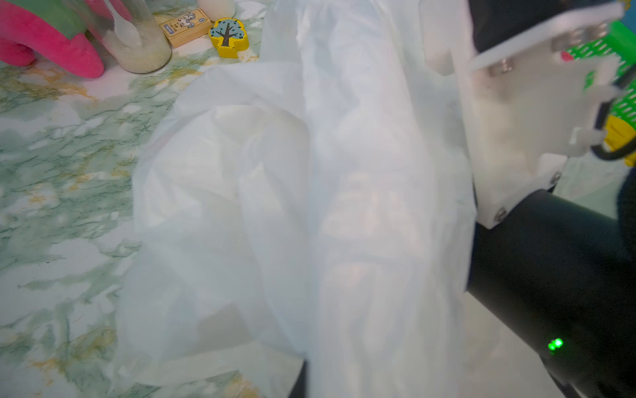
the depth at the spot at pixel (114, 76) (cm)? Somewhere near 27.6 centimetres.
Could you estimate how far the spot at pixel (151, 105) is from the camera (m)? Maybe 0.269 metres.
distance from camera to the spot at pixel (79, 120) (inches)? Around 9.9 inches.
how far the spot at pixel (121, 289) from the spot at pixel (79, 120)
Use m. Roughly 0.189 metres.
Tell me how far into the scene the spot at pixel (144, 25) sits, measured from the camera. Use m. That's 0.251 metres.
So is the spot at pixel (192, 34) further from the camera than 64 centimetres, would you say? no
